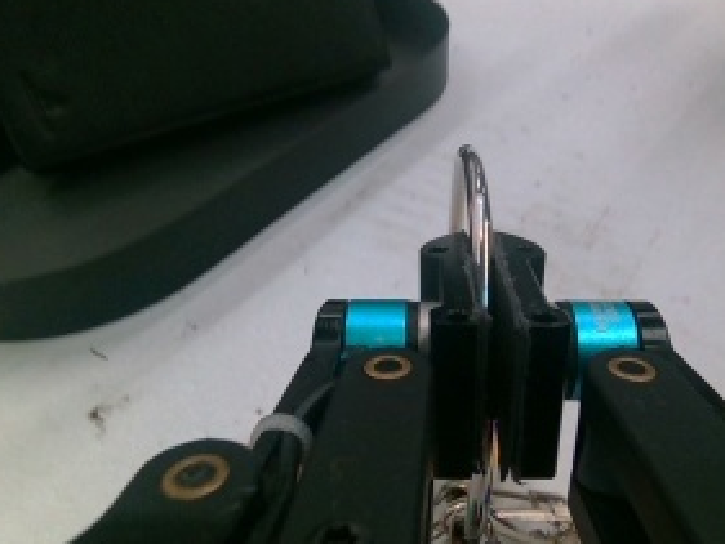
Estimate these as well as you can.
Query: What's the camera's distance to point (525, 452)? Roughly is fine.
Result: 83 millimetres
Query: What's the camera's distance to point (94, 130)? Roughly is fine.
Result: 272 millimetres
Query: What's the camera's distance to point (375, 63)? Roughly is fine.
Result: 314 millimetres
